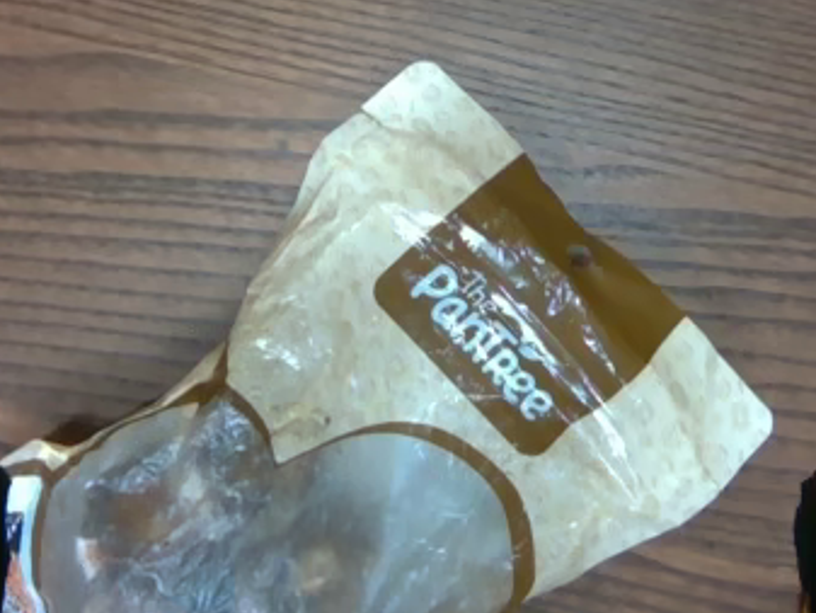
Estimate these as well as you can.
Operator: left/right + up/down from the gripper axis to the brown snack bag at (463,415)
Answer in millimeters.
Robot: 11 mm right, then 74 mm down
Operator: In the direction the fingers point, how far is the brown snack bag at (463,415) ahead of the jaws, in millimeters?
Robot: about 109 mm
